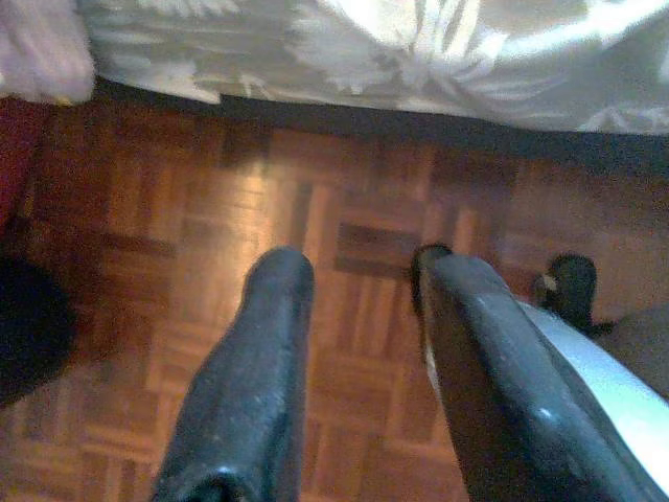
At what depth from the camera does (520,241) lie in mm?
641

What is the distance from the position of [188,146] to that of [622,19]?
0.580 m

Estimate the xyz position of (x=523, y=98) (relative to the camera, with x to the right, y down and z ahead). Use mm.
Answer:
(135, -109, 300)

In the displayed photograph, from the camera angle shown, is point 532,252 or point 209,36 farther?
point 532,252

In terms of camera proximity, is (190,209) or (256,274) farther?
(190,209)

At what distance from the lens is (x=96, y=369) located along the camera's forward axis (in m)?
0.704

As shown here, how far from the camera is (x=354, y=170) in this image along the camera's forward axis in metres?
0.647

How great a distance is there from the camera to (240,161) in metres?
0.654

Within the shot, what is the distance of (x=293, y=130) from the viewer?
25.31 inches

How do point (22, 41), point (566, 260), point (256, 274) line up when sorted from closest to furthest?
point (256, 274), point (22, 41), point (566, 260)

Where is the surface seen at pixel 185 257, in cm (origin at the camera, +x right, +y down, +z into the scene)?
(-23.9, 1.0, 67.3)

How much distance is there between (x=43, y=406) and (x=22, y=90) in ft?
1.965

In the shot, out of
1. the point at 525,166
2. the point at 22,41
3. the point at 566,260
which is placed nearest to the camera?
the point at 22,41

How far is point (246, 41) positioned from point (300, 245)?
0.383m

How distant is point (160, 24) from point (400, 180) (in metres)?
0.415

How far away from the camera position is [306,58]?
31.0 cm

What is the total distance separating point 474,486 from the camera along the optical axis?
0.070 meters

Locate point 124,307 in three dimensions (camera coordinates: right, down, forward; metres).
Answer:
(-0.344, 0.093, 0.689)

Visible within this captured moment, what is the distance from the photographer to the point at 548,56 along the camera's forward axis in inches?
9.68

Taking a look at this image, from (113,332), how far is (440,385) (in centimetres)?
72.7

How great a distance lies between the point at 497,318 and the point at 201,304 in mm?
660

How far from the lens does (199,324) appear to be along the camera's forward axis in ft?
2.236
